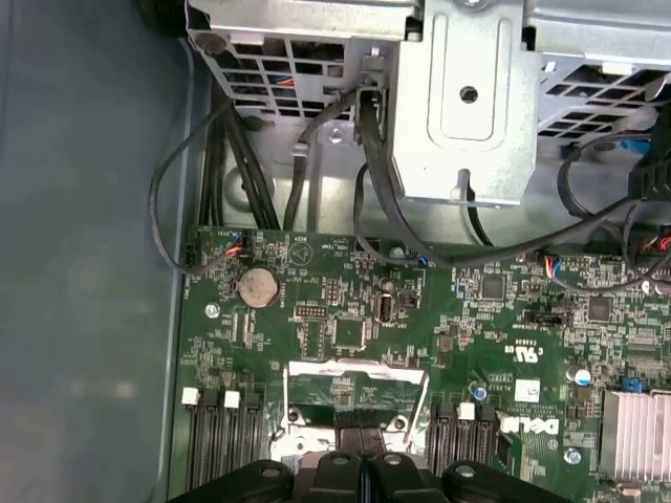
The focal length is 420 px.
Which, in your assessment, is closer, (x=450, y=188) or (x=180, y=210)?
(x=450, y=188)

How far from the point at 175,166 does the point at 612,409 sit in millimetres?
252

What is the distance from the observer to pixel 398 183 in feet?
0.460

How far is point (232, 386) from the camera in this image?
0.217m

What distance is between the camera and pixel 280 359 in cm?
21.8

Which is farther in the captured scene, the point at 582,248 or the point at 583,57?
the point at 582,248

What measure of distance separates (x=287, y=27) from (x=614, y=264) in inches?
7.93

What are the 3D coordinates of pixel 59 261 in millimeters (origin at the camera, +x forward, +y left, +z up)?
(123, 82, -2)

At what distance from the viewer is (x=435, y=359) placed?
0.218 metres

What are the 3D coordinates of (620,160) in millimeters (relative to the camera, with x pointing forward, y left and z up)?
(235, -164, 54)

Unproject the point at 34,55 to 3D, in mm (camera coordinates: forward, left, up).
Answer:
(108, 79, 53)

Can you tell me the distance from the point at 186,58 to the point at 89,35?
0.079 m

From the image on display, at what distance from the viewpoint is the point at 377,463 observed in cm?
10.6

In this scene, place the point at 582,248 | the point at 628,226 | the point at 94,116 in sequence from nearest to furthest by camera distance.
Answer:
the point at 94,116, the point at 628,226, the point at 582,248

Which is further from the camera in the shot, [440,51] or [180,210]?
[180,210]

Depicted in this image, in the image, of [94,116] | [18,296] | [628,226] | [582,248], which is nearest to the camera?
[18,296]

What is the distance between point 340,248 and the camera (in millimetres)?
219

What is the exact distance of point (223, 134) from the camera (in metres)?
0.232

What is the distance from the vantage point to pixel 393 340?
0.218m

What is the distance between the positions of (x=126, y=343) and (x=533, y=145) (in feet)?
0.557

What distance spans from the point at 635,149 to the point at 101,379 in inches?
10.74

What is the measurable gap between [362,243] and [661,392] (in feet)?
0.571

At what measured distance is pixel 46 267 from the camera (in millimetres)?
118
